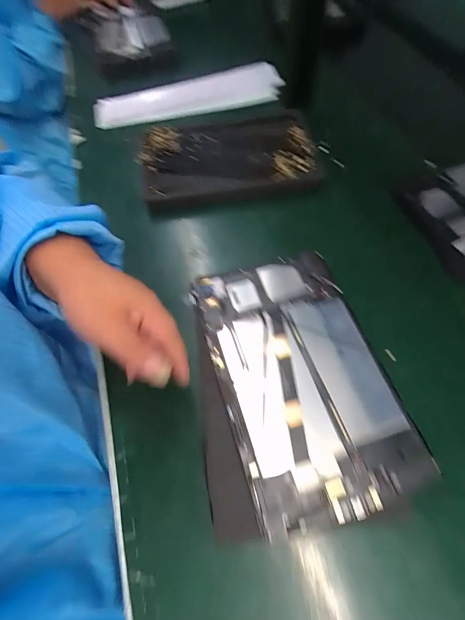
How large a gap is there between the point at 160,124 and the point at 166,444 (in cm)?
47.6

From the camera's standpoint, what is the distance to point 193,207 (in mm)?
417

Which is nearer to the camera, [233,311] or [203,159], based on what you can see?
[233,311]

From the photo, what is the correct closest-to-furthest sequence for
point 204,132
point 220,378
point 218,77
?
1. point 220,378
2. point 204,132
3. point 218,77

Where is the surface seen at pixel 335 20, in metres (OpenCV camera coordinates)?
(0.151, -0.424, 0.447)

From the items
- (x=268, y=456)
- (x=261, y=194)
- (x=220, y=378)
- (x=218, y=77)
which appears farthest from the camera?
(x=218, y=77)

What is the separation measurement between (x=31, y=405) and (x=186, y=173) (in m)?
0.351

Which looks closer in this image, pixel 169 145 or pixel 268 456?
pixel 268 456

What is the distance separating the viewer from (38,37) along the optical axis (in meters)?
0.579

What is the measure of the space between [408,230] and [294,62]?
14.90 inches

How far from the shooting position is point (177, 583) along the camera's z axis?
235 millimetres

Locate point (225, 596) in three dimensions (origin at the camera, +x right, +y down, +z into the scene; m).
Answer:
(-0.006, 0.226, 0.230)

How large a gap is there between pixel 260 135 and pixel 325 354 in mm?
371

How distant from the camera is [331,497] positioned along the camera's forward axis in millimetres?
228

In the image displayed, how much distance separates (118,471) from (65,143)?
79.1cm

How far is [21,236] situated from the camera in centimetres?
22.3

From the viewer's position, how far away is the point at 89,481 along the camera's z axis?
257 millimetres

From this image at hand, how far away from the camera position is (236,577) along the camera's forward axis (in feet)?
0.771

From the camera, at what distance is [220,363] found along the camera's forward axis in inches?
11.14

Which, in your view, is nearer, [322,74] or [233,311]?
[233,311]

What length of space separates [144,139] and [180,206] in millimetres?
137

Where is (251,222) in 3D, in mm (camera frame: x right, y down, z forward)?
(27, -125, 430)

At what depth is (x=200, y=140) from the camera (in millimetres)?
452
